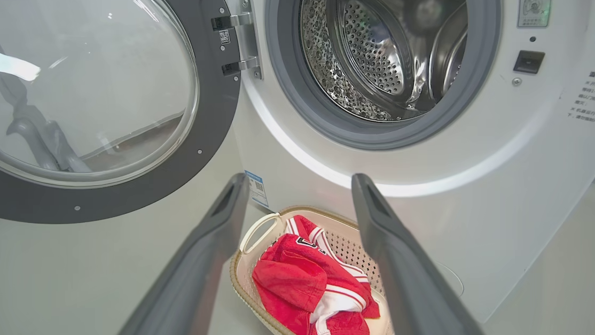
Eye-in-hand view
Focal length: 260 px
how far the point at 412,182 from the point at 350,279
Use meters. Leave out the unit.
0.22
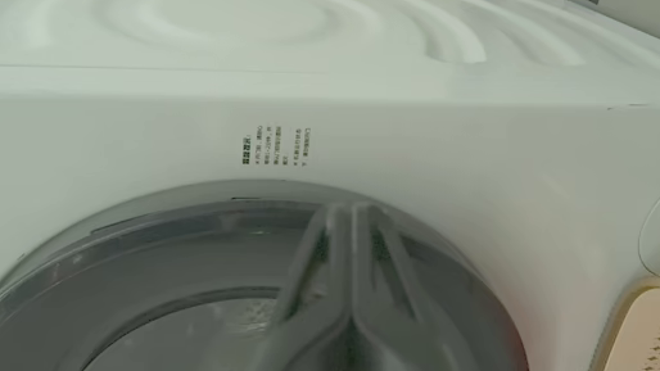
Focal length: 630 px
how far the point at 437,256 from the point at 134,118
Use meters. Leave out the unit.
0.23
